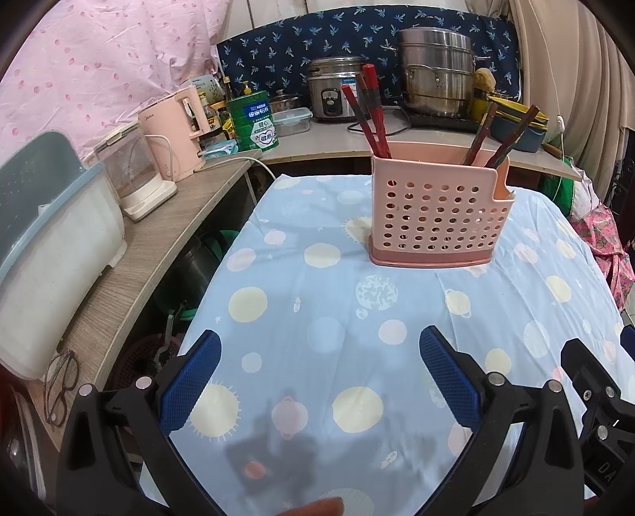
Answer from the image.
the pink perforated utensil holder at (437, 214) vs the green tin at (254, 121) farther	green tin
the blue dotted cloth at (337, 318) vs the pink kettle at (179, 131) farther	pink kettle
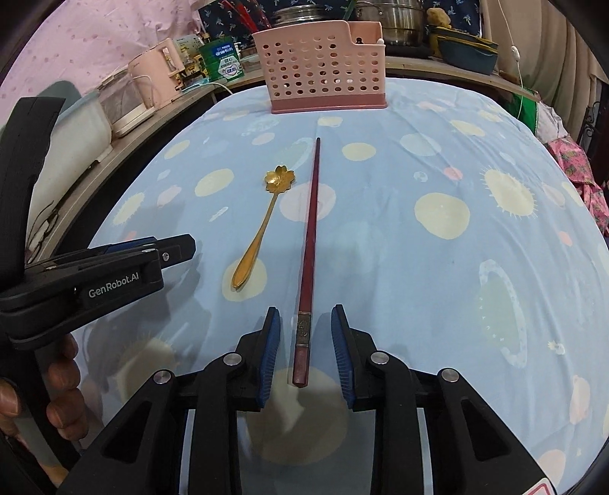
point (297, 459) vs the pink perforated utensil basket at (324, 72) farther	pink perforated utensil basket at (324, 72)
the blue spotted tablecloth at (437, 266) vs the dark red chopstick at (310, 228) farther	dark red chopstick
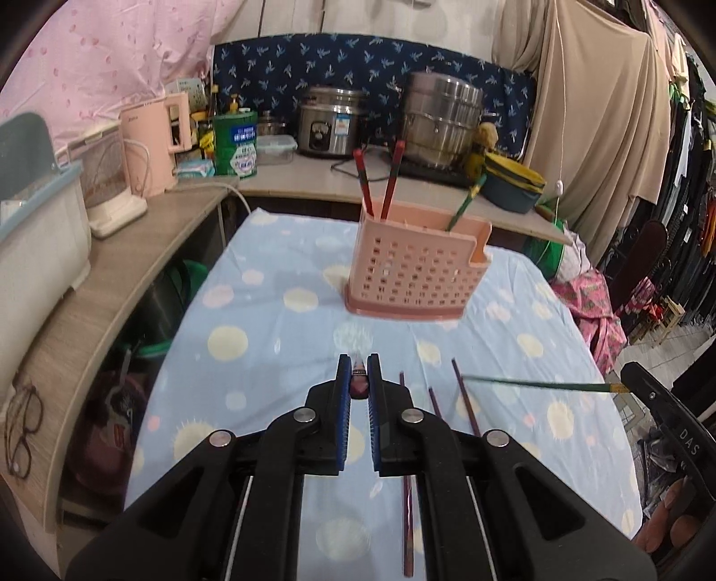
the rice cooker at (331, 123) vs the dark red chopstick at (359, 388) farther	rice cooker
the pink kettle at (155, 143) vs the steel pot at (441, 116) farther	steel pot
